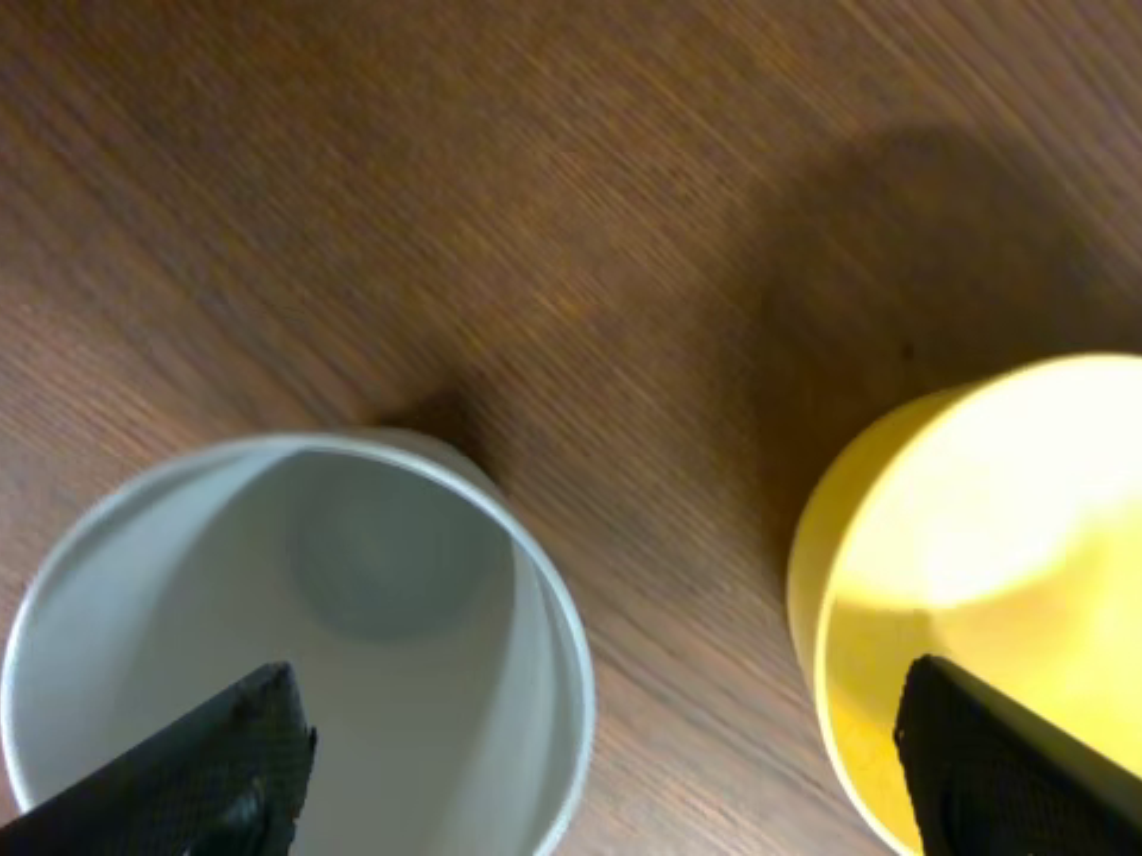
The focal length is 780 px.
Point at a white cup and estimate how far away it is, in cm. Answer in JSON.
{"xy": [384, 571], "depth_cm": 18.6}
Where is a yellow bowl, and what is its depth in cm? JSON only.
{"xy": [1088, 548], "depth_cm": 20.8}
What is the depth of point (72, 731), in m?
0.108
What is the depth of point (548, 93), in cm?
17.9
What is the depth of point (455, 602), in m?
0.189
